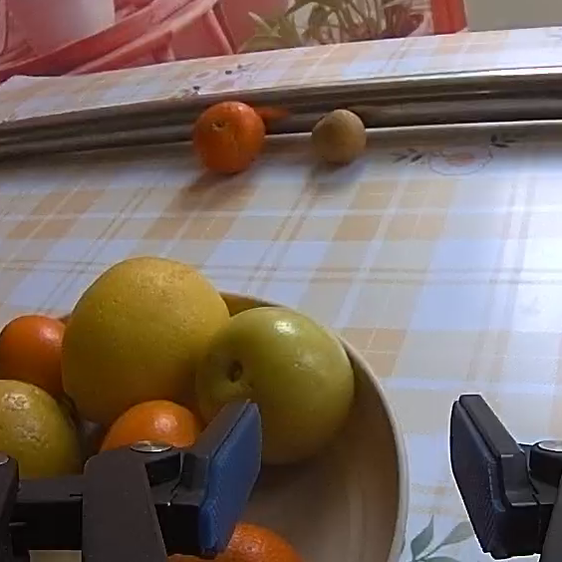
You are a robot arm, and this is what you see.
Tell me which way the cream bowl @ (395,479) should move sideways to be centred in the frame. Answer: Left
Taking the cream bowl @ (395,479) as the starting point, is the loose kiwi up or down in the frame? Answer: Up
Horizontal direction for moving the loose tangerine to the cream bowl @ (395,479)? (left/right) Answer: Right
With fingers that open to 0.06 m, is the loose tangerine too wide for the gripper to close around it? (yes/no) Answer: No
